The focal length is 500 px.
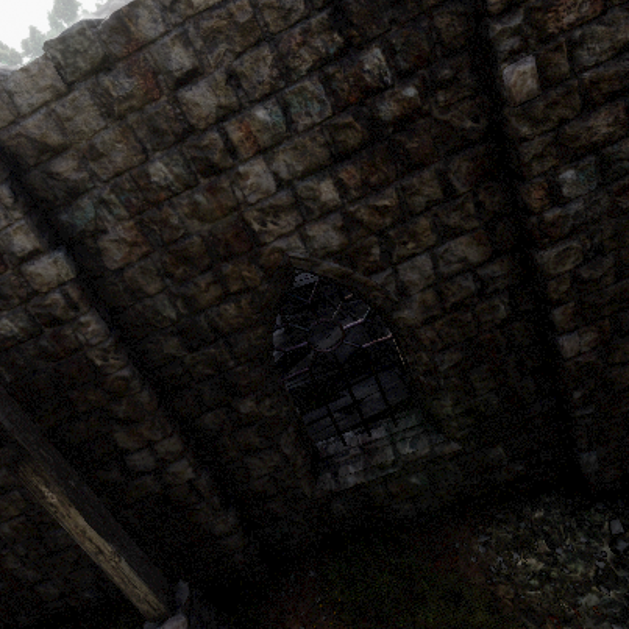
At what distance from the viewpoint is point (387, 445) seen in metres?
6.83

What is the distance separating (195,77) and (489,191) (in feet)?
9.75

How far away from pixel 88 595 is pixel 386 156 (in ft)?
24.2

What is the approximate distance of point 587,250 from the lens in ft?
16.6

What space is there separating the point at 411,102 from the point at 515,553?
5490 millimetres

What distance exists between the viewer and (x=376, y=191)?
482 cm

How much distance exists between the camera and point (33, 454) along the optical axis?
4534 mm

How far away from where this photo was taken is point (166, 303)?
205 inches

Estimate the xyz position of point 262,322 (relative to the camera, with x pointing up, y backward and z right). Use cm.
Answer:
(-6, -548, -58)

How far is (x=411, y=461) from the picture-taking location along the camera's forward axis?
672 centimetres

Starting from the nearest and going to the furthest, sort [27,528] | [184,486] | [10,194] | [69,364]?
[10,194], [69,364], [184,486], [27,528]

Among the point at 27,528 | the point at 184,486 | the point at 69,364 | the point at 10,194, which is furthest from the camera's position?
the point at 27,528

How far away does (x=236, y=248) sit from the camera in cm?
498

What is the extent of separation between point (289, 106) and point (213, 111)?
685 millimetres

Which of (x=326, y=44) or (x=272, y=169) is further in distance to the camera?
(x=272, y=169)

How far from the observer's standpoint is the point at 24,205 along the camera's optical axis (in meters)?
4.25

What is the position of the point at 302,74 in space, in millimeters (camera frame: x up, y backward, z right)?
(2102, -4164, -112)

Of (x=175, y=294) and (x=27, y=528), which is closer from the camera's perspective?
(x=175, y=294)

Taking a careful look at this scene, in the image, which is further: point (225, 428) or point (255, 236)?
point (225, 428)

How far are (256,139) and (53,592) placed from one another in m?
7.07

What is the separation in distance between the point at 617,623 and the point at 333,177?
5444mm

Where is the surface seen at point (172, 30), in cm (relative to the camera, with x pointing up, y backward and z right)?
(237, -385, -118)

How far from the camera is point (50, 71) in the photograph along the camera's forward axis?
388 centimetres
